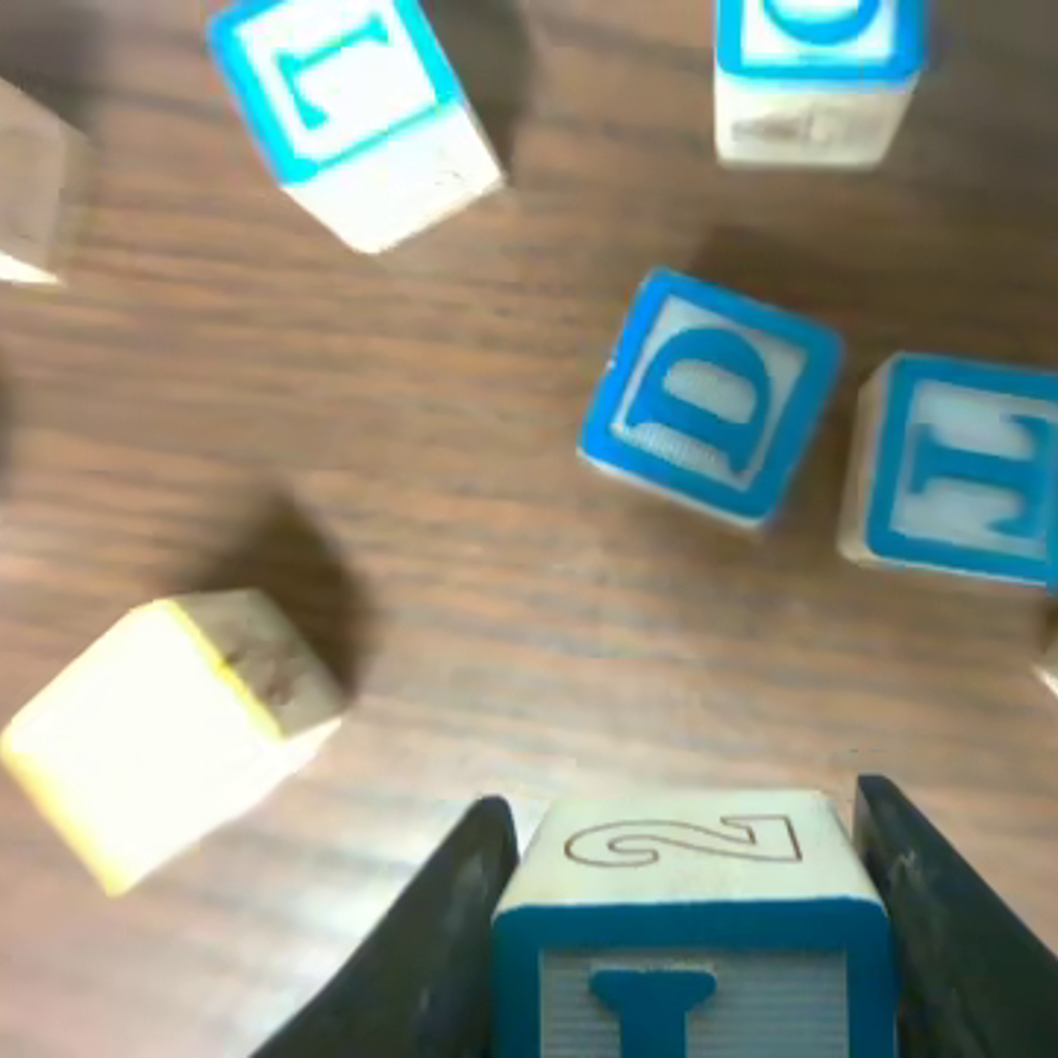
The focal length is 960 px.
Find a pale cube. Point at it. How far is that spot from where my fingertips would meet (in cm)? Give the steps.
Where the fingertips would meet: at (658, 875), depth ≈ 9.5 cm
Pale cube: at (339, 74), depth ≈ 14.5 cm
Ahead = object depth - fingertip depth = 14.5 - 9.5 = 5.0 cm
Right of the fingertips ≈ -4.9 cm
Down from the fingertips ≈ -10.3 cm
Total distance = √(ahead² + right² + down²) = √(5.0² + (-4.9)² + (-10.3)²) = 12.5 cm
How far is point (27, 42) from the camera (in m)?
0.180
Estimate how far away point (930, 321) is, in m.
0.168
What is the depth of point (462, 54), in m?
0.175
